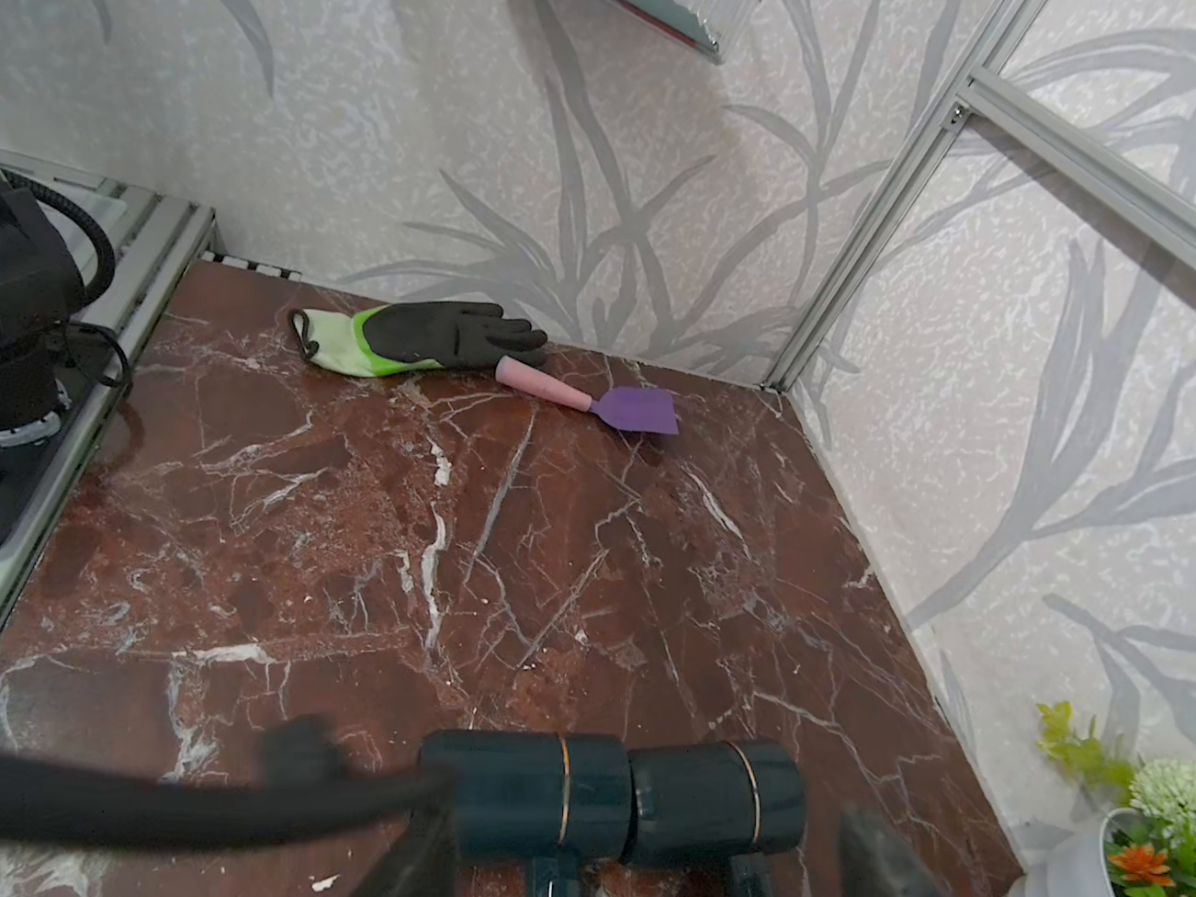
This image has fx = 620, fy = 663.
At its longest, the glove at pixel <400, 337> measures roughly 23.5 cm.
